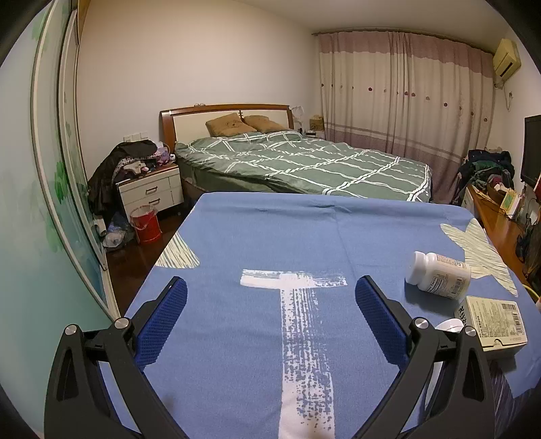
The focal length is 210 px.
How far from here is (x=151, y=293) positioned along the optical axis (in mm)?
197

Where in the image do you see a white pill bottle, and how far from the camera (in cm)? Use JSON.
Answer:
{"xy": [438, 280], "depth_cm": 16.9}

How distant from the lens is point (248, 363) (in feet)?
0.466

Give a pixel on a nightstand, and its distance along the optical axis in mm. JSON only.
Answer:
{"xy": [149, 192], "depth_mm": 1562}

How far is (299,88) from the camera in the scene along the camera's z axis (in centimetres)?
278.0

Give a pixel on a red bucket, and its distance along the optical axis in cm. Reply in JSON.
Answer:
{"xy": [145, 225], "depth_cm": 146.1}

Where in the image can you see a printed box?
(494, 324)

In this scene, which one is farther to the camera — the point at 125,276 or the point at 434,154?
the point at 434,154

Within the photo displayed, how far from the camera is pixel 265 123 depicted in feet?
7.722

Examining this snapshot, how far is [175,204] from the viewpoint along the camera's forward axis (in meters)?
1.847

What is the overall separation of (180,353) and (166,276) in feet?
0.340

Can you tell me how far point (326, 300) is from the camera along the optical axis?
0.656 ft

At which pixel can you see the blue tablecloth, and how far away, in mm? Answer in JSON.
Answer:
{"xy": [271, 243], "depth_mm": 284}

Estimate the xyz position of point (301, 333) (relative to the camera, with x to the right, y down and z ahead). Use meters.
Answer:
(0.030, 0.100, 0.168)

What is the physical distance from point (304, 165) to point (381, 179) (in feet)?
1.651

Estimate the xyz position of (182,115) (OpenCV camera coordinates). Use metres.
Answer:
(-0.885, -1.108, 1.814)

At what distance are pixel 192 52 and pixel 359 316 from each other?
257.8cm

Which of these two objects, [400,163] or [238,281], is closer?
[238,281]

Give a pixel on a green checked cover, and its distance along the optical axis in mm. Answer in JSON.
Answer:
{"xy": [304, 165], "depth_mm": 1313}

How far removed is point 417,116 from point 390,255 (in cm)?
295.7

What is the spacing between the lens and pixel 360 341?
0.506ft

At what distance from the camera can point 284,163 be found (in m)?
1.341

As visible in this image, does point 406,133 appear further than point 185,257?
Yes
